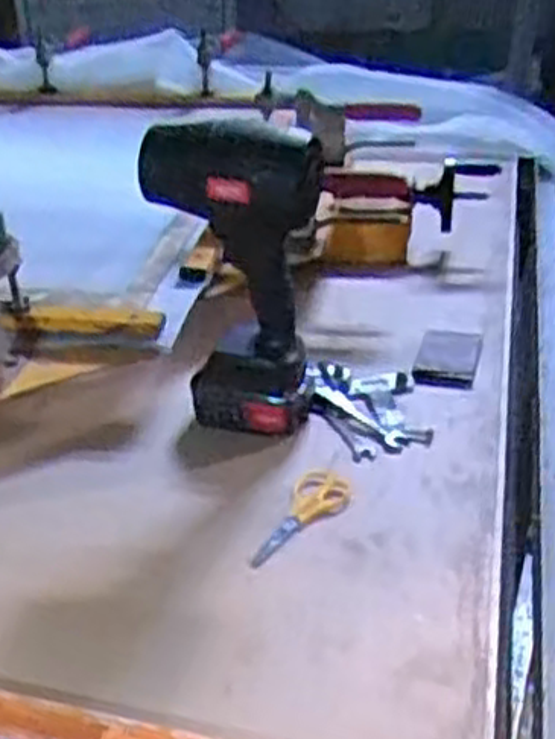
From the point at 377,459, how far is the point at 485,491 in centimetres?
10.3

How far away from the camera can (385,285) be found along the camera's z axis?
1.23 m

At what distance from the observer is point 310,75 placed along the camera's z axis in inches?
65.23

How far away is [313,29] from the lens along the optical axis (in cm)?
233.1

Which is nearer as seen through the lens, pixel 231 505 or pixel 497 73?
pixel 231 505

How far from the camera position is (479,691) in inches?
27.01

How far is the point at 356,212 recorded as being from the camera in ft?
4.05

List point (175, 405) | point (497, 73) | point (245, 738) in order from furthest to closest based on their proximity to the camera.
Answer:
point (497, 73) > point (175, 405) > point (245, 738)

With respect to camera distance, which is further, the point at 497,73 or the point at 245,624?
the point at 497,73

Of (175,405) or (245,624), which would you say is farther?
(175,405)

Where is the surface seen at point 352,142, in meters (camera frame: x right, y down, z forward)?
(0.101, -0.309, 1.406)

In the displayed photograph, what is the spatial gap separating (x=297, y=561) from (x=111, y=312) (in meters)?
0.34

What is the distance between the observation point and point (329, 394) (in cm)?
101.0

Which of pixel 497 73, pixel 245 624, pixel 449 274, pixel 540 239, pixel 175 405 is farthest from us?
pixel 497 73

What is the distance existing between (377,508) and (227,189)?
29.6 centimetres

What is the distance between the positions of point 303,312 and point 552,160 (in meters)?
0.60

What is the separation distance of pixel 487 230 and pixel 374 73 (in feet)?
1.39

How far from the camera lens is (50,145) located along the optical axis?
1.48m

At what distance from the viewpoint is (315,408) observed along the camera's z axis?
997 millimetres

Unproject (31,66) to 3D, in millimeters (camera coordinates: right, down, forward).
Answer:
(-406, -499, 1689)

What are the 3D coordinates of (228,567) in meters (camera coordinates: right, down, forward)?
(-0.038, 0.156, 0.791)

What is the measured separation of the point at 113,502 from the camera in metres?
0.89

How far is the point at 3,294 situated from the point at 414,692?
0.57 metres
